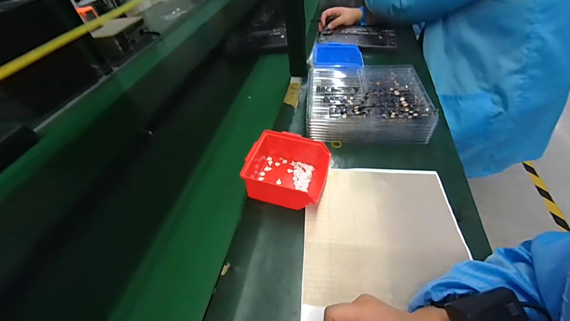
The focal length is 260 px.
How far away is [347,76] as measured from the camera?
65.0 centimetres

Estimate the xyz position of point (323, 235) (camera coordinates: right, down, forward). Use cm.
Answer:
(6.1, 12.1, 41.5)

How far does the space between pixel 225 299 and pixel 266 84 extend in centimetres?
57.6

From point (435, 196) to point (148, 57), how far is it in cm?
120.1

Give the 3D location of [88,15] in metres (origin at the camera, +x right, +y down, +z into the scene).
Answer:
(-0.824, -0.607, 1.077)

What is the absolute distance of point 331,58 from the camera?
2.471 ft

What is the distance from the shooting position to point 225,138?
2.133 ft

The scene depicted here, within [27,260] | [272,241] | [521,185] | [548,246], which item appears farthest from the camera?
[521,185]

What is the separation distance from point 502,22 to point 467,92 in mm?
197

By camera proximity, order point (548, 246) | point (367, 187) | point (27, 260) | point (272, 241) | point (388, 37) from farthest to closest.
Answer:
point (388, 37) → point (27, 260) → point (367, 187) → point (272, 241) → point (548, 246)

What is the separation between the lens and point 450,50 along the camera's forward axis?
809mm

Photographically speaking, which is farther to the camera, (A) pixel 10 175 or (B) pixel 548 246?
(A) pixel 10 175

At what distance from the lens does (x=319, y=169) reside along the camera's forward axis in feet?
1.653

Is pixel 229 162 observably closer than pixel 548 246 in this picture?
No

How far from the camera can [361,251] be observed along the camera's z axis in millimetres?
399

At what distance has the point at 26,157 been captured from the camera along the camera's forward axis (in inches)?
25.23

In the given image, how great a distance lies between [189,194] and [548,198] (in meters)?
1.722

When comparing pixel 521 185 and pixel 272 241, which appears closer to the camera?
pixel 272 241

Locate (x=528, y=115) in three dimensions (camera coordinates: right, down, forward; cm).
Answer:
(74.8, -13.8, 78.9)

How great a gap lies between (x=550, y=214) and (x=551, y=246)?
55.13 inches

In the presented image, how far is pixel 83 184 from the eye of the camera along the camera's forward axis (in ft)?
2.351

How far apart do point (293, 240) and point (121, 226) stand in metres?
0.636

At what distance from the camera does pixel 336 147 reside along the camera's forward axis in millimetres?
556
